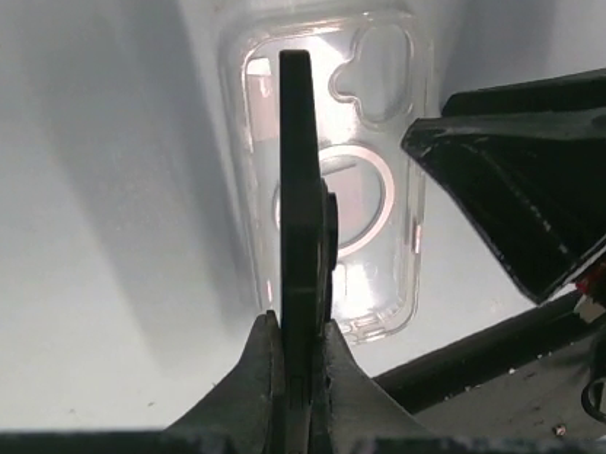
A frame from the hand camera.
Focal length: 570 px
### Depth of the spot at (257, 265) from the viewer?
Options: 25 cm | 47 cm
25 cm

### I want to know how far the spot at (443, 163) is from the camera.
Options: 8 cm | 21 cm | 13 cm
21 cm

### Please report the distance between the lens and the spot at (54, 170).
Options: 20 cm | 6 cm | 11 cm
20 cm

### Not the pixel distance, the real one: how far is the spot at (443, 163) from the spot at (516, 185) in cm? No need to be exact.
3 cm.

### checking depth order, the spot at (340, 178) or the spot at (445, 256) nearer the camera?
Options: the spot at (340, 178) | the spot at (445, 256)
the spot at (340, 178)

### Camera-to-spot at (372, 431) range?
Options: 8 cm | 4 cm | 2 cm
8 cm

